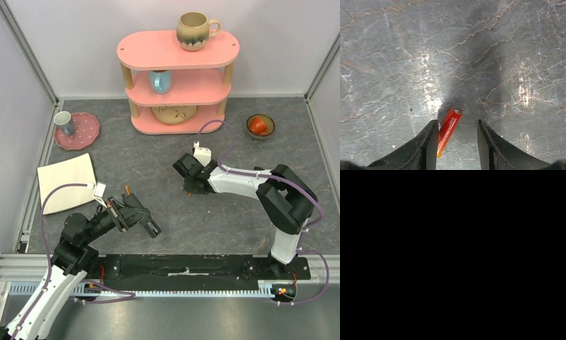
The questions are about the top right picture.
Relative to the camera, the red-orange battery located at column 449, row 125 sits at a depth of 0.15 m.
